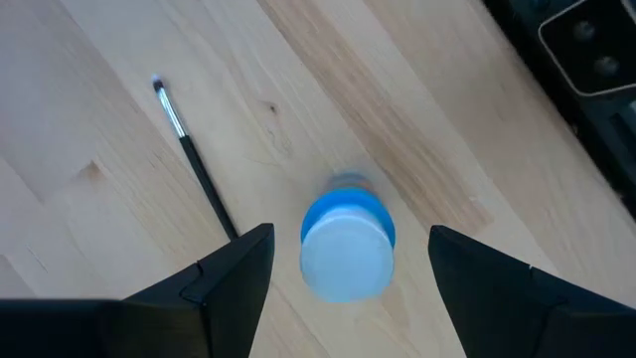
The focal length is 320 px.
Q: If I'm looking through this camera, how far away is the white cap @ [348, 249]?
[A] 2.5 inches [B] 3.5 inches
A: B
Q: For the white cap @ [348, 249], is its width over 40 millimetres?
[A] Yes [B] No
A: B
